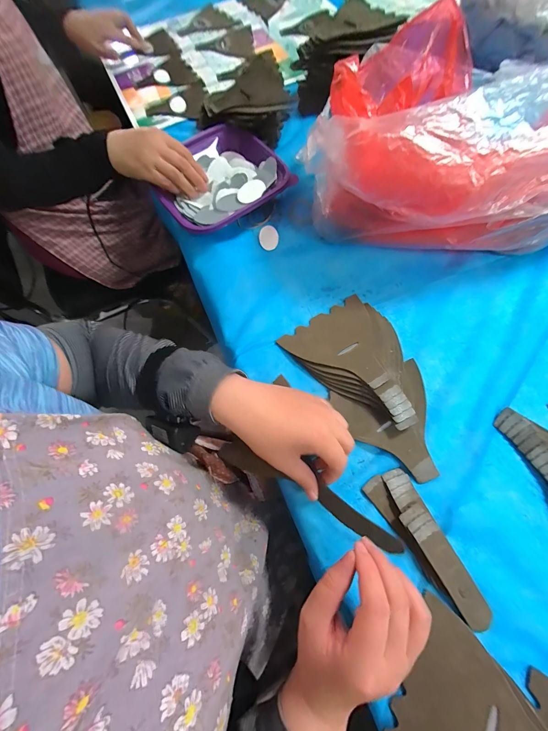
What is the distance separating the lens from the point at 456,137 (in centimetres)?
30.6

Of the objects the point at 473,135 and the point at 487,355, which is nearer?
the point at 473,135

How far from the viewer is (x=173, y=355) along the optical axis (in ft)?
1.050

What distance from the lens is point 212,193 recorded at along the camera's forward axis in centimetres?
47.5

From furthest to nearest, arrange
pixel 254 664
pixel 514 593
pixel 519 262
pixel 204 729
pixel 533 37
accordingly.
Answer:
pixel 533 37
pixel 519 262
pixel 254 664
pixel 514 593
pixel 204 729

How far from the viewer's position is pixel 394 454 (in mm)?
333

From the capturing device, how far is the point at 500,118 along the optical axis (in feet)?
1.014

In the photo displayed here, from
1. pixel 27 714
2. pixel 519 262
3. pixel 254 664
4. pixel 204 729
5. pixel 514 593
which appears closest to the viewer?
pixel 27 714

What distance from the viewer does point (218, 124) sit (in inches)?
19.99

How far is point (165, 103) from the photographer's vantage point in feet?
2.113

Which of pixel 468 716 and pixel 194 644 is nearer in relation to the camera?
pixel 194 644

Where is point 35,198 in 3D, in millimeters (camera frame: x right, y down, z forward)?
(-391, -273, 499)

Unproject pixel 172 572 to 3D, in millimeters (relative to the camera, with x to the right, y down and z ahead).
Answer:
(-72, 147, 217)

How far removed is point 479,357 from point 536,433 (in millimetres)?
99

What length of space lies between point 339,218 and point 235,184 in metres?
0.168

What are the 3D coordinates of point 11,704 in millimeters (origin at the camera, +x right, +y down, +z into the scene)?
(-116, 150, 135)

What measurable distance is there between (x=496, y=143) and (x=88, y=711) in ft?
1.732

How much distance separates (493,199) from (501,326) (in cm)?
15.2

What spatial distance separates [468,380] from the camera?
363mm

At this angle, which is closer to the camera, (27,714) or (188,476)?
(27,714)

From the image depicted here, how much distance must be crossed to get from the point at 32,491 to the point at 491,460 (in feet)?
1.349

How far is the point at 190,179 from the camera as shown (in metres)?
0.474

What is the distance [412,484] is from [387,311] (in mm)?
216
